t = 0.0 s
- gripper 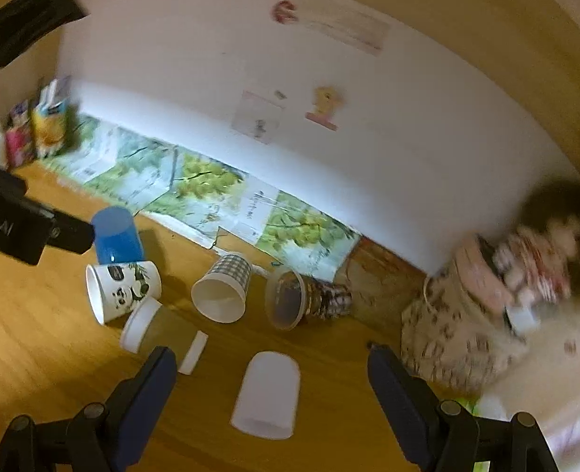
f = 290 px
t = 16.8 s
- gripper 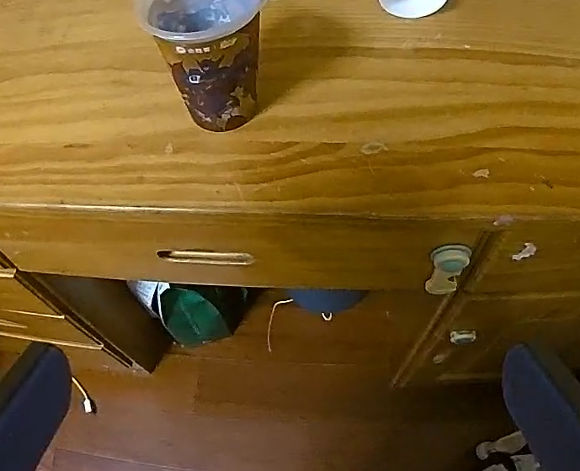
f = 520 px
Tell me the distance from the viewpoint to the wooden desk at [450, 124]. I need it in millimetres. 386
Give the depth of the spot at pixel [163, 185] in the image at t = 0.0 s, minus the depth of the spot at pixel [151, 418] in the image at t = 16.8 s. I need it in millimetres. -446
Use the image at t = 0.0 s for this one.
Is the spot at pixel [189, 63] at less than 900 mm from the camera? Yes.
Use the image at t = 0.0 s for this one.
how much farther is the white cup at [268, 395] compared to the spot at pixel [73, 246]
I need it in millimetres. 142
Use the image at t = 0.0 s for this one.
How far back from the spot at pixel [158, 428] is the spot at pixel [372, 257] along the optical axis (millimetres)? 277
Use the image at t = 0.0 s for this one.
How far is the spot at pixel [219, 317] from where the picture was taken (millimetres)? 362
